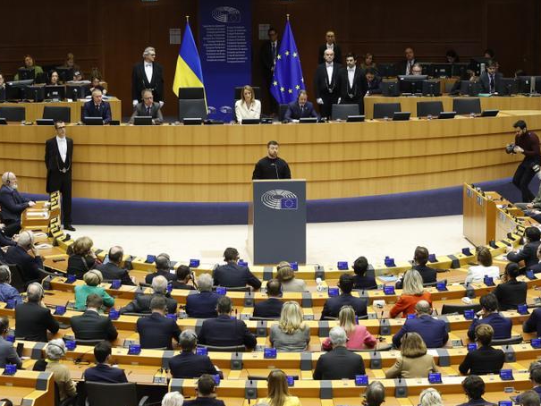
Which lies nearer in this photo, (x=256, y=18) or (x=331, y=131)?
(x=331, y=131)

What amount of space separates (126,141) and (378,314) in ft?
27.2

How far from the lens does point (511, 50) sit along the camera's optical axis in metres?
29.1

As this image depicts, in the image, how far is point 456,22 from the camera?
95.0 ft

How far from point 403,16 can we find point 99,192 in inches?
389

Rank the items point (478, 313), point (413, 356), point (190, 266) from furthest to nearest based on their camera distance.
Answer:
point (190, 266) → point (478, 313) → point (413, 356)

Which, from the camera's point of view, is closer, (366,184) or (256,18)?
(366,184)

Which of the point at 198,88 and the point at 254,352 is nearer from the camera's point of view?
the point at 254,352

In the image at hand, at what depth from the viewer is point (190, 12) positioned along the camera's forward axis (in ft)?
92.8

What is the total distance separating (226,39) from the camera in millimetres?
27413

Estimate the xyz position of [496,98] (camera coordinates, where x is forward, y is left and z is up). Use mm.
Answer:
(24236, -4072, 1876)

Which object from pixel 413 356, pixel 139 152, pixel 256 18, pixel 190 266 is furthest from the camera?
pixel 256 18

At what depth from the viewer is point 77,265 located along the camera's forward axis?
52.8ft

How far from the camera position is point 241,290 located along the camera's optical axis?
15.2 meters

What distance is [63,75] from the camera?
974 inches

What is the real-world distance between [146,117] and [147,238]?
6.69ft

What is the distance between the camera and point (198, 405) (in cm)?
1082

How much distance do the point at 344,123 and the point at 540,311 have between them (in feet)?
29.8

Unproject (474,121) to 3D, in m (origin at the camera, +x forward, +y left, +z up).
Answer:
(22.55, -3.41, 1.37)

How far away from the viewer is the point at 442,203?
2258 centimetres

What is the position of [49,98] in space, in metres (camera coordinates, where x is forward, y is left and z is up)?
(23.25, 3.83, 1.81)

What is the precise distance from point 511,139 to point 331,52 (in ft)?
11.4

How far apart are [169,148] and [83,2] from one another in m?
7.63
